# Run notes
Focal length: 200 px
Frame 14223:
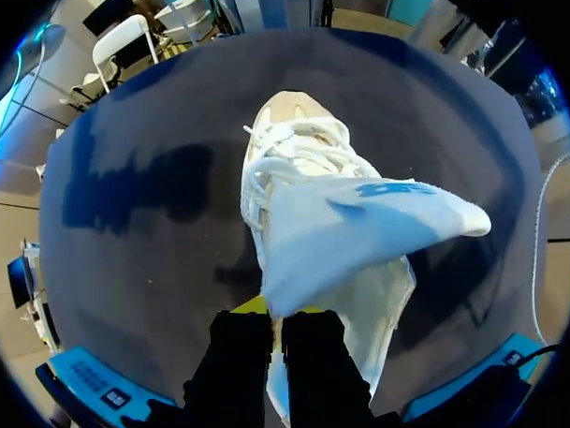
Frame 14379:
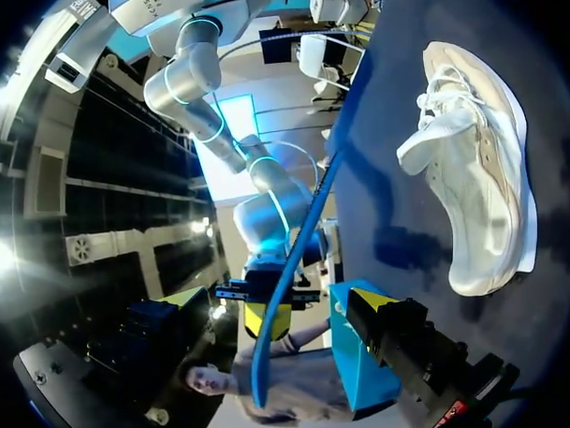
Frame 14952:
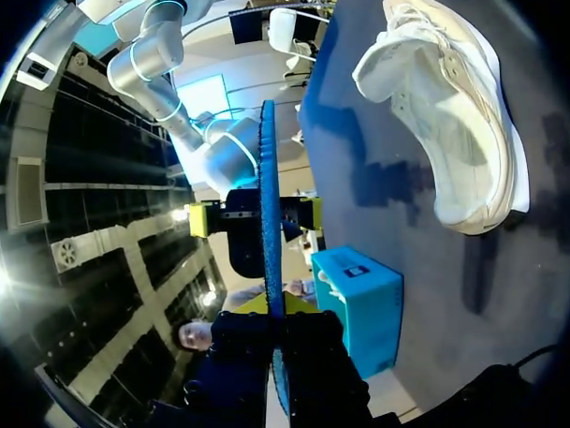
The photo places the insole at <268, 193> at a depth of 8 cm.
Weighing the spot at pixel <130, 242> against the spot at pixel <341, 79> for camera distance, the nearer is the spot at pixel <341, 79>.
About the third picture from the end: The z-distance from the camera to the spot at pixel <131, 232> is 22 cm.
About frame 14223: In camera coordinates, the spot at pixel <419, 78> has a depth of 21 cm.
